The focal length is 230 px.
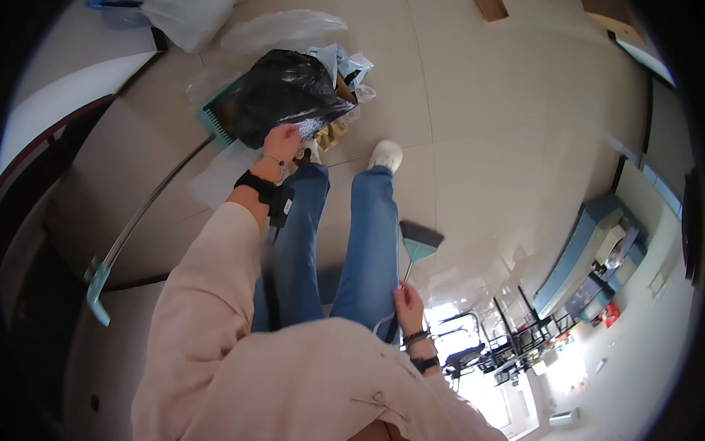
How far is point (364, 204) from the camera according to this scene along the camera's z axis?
2.160ft

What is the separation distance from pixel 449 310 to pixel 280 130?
7.945 feet

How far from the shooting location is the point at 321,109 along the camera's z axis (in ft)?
1.994

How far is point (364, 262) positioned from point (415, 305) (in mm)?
157

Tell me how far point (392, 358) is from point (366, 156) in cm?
79.4

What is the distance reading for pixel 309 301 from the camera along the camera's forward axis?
488 mm

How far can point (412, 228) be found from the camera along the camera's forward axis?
113.0 centimetres

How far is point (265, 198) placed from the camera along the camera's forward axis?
0.311m

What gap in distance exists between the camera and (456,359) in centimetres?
161.0

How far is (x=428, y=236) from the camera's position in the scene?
1181 mm

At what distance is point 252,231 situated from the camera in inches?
10.65

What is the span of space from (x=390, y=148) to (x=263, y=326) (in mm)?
715

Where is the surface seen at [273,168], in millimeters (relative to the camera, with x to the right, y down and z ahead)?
(-120, -80, 333)

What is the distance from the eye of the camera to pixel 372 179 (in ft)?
2.450

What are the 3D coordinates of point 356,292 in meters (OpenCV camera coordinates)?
(0.009, 0.161, 0.502)

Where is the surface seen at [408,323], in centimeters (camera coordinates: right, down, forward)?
(11.0, 19.7, 40.8)
